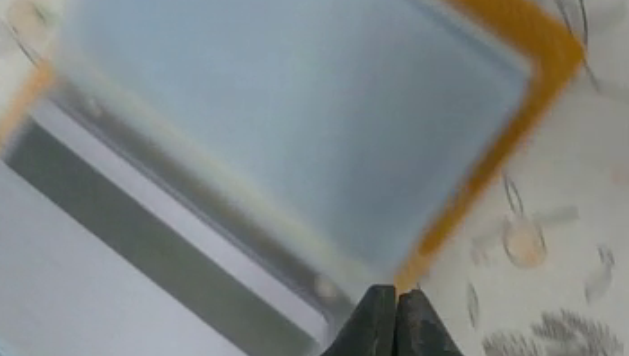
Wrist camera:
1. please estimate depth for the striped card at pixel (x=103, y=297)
That's 19.2 cm.
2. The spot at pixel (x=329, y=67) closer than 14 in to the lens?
Yes.
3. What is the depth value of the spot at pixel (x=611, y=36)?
The spot at pixel (x=611, y=36) sits about 16.8 cm away.
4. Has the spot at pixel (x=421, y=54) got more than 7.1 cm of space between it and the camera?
Yes.
